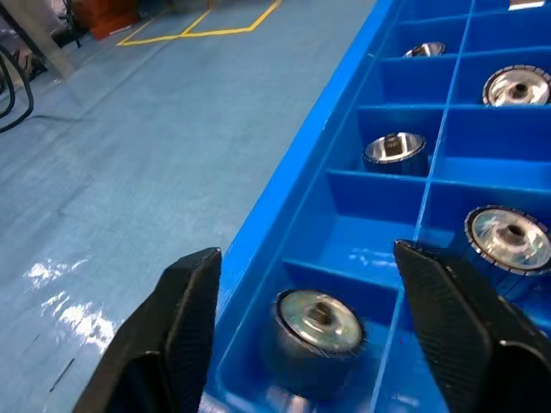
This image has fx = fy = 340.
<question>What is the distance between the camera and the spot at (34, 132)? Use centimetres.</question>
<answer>That's 43.7 cm.</answer>
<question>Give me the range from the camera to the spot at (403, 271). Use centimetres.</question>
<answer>Approximately 10.3 cm.</answer>
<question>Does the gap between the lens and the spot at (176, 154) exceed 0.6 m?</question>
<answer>no</answer>
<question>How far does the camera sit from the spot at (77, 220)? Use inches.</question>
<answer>About 10.7 in from the camera.</answer>
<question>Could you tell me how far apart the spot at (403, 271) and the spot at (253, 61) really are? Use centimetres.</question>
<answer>Straight line: 35.4 cm.</answer>
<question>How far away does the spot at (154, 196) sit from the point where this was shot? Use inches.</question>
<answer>Roughly 10.4 in.</answer>
